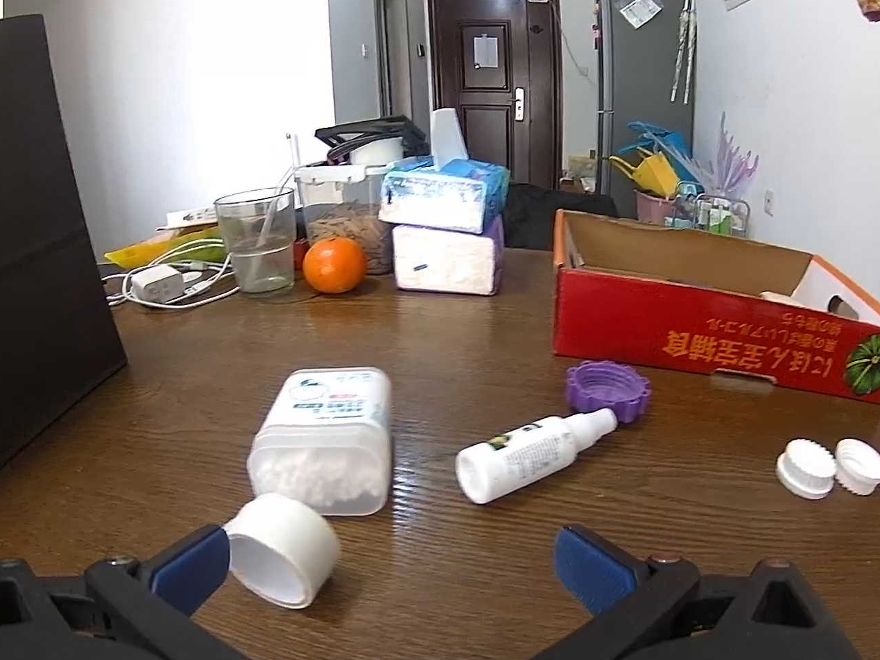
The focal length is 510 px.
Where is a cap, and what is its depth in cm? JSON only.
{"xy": [284, 552], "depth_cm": 17.8}
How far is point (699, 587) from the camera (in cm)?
8.2
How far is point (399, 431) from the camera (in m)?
0.301
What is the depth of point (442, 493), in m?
0.254
